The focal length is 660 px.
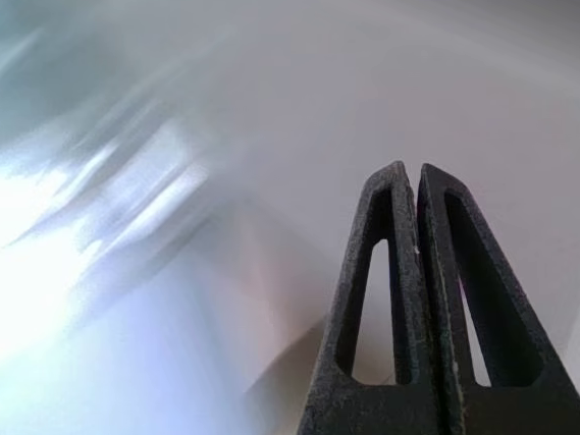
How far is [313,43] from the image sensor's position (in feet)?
1.06

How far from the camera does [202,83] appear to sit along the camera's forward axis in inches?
17.47

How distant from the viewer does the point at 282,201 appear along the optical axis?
486mm

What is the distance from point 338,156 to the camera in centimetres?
37.9

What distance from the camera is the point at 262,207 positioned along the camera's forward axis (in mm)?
528

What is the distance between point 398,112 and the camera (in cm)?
30.8

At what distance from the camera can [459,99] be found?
0.892 feet

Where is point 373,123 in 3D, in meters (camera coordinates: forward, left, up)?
(0.328, -0.042, 0.047)

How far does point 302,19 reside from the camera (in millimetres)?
316

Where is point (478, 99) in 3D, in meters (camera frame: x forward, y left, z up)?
(0.263, -0.077, 0.048)

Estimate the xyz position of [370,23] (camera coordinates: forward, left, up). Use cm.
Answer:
(28.2, -3.5, 8.3)

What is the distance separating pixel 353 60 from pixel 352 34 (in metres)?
0.01

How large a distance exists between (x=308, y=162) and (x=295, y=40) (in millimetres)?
98

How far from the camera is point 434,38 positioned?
261 millimetres
